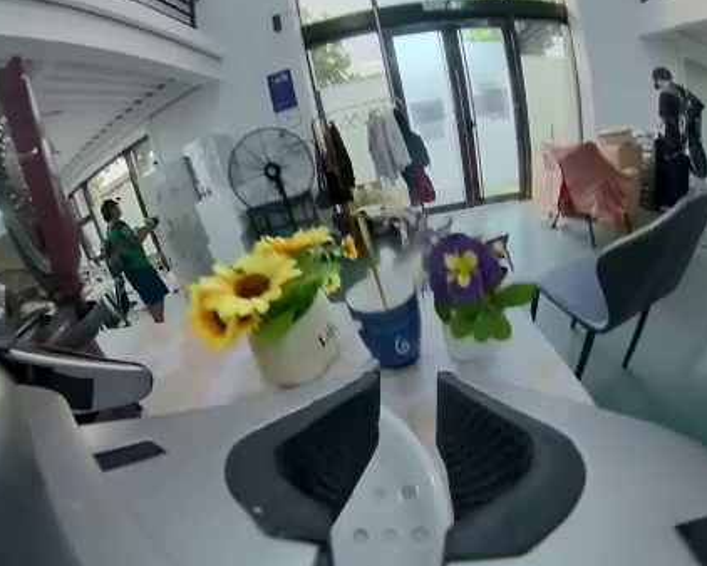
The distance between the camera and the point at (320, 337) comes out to 0.31 m.
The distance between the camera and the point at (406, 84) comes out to 2.47 m.
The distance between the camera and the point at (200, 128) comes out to 2.76 m.
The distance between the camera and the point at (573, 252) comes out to 1.51 m.
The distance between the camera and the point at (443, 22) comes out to 1.98 m.
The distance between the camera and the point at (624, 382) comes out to 0.64 m.
